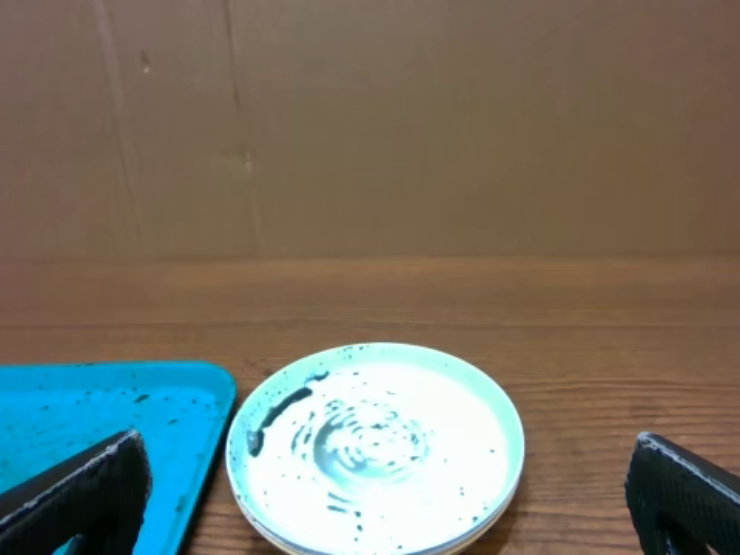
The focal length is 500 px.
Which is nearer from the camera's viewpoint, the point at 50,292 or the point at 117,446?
the point at 117,446

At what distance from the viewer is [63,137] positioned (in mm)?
588

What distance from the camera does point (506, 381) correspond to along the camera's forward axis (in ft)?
1.29

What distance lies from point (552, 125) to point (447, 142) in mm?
115

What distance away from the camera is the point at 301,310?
20.13 inches

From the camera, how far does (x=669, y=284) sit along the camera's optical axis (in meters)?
0.53

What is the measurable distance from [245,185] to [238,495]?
402 millimetres

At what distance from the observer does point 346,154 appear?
57.1 centimetres

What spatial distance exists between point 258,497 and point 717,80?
0.58 m

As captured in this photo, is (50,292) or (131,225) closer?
(50,292)

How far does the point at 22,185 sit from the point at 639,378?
703mm

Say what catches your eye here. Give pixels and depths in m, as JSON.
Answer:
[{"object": "plates", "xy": [406, 417], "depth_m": 0.345}]

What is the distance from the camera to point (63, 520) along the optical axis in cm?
7.3

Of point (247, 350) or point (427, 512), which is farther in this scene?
point (247, 350)

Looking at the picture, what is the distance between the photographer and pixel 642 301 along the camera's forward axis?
1.628 ft

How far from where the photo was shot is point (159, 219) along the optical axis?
0.62 metres

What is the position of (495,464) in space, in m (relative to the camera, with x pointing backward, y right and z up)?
(-0.301, 0.077, -0.114)

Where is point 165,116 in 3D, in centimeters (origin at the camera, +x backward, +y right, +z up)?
(-56.9, -23.0, 18.2)
